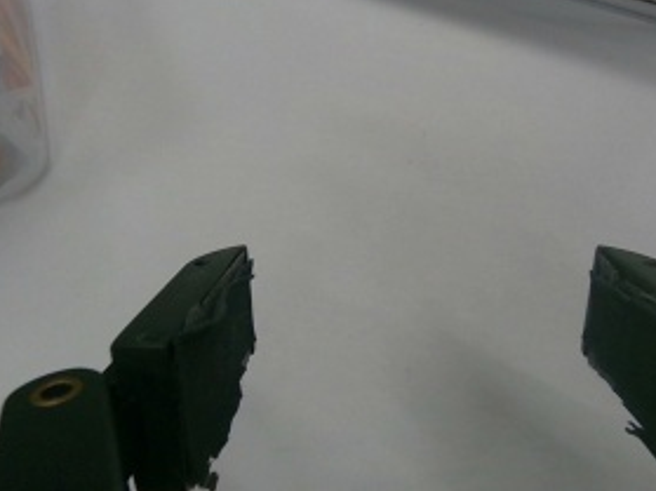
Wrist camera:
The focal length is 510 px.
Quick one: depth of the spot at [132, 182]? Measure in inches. 7.6
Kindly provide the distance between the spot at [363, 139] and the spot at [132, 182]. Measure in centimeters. 8.5
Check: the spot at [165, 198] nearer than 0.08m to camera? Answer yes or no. no
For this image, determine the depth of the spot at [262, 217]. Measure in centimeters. 17.6
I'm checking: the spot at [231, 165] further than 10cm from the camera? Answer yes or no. yes
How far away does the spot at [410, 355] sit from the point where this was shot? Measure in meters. 0.144
